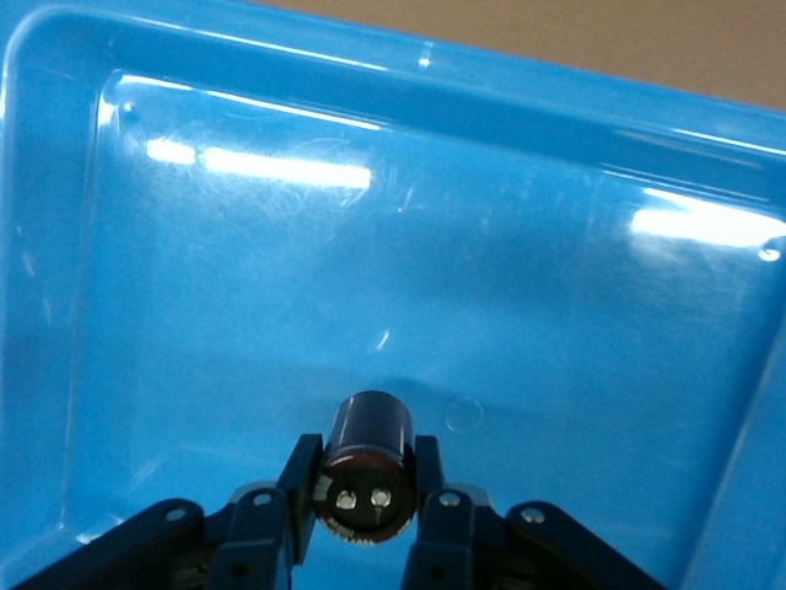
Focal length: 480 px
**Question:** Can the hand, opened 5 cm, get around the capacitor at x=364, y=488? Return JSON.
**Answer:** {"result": true}

